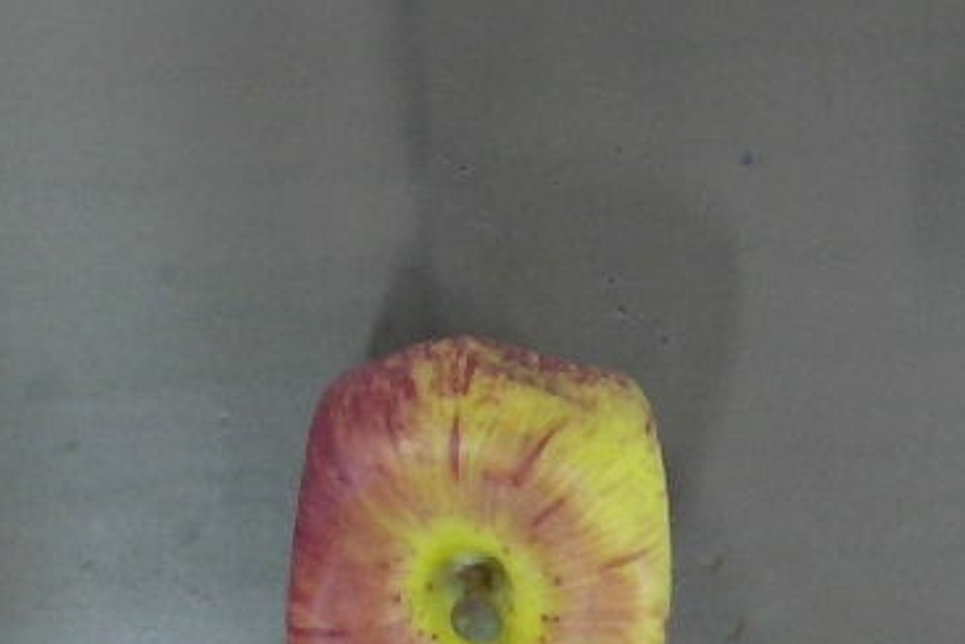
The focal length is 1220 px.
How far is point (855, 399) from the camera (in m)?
0.234
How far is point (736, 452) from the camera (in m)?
0.236
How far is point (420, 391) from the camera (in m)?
0.183
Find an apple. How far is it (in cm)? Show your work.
Position in the image: (481, 552)
Opposite edges: (293, 537), (669, 587)
Apparent size = √((669 − 293)² + (587 − 537)²) = 379 px
True size ≈ 5.5 cm
Distance from the camera = focal length × true size ÷ apparent size = 1220 × 5.5 ÷ 379 = 17.7 cm
